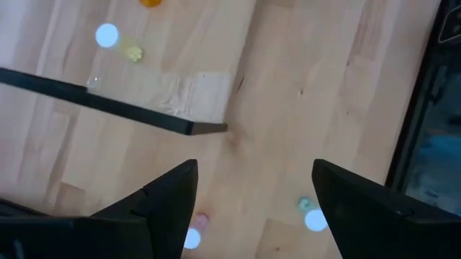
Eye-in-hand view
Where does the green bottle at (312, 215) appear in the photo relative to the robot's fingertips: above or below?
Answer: below
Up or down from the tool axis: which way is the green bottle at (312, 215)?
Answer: down
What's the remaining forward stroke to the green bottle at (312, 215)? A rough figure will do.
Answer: 13 centimetres
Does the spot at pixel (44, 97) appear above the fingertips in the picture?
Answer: yes
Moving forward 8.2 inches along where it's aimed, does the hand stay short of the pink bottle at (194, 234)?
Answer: no
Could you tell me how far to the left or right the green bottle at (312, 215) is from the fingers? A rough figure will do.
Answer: right by 8 centimetres
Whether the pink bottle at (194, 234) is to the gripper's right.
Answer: no
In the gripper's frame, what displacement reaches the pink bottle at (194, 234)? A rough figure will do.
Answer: left by 6 centimetres / down by 16 centimetres / forward by 13 centimetres
